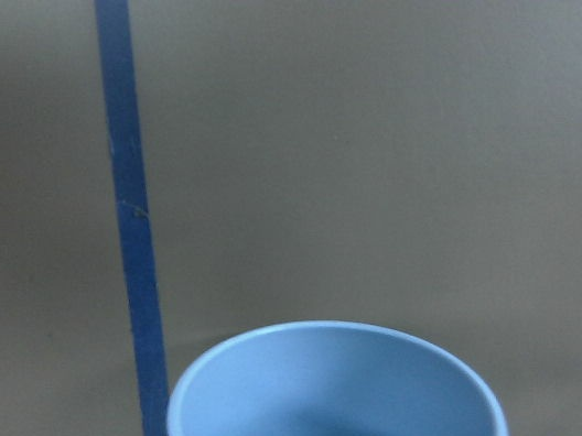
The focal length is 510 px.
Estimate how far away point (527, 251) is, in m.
0.18
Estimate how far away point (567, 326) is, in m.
0.19
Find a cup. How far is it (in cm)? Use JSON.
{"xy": [308, 424], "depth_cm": 15.0}
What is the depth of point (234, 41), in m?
0.16
